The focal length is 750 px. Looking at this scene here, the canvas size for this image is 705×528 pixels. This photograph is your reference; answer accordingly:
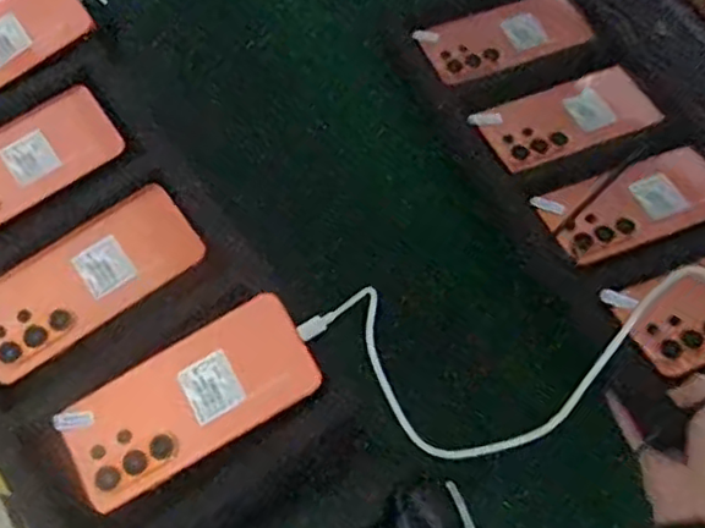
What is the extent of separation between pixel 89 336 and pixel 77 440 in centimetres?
7.4

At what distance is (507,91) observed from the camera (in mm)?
704

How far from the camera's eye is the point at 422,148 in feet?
2.100

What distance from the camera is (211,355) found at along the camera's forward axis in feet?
1.663

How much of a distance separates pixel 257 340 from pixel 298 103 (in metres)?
0.212

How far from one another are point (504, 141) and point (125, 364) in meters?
0.373

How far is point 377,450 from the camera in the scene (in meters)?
0.539

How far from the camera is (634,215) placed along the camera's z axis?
622 mm

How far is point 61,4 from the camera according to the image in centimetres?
60.6

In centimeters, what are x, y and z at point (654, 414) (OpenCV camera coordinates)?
(21.8, 10.9, 54.2)

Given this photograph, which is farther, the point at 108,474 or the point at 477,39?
the point at 477,39

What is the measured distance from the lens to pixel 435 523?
525 mm

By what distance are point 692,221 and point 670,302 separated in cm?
9.0

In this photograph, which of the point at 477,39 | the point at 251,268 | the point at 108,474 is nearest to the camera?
the point at 108,474

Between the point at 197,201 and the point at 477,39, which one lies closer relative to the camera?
the point at 197,201

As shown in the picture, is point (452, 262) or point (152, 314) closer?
point (152, 314)

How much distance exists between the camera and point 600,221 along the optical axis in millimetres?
619

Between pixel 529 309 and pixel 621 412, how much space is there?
0.328ft

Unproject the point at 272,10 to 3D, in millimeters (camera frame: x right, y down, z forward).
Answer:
(-68, -216, 639)

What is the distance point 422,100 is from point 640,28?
8.52 inches

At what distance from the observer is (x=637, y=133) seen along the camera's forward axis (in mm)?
666

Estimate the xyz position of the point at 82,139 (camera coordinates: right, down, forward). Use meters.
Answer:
(-0.210, -0.097, 0.584)

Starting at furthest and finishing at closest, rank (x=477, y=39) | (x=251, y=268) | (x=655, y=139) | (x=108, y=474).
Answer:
1. (x=477, y=39)
2. (x=655, y=139)
3. (x=251, y=268)
4. (x=108, y=474)
